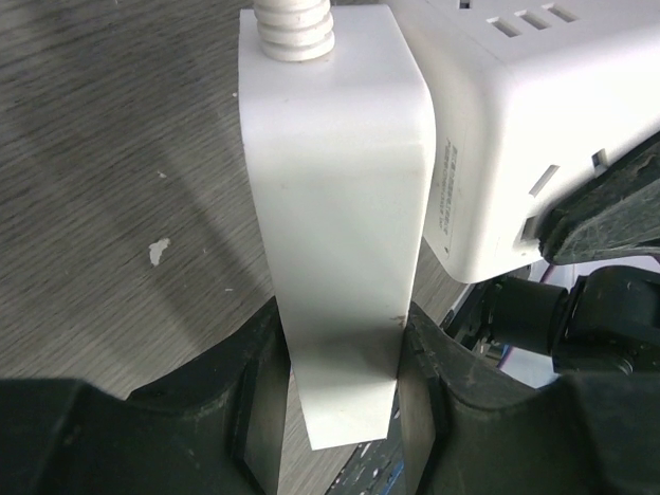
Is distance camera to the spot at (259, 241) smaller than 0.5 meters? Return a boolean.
True
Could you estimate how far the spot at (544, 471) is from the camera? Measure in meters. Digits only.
0.04
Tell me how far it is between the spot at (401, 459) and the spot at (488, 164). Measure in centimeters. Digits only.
31
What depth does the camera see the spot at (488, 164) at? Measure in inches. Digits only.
3
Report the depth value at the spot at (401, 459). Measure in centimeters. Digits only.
34
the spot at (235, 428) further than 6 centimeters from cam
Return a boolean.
True
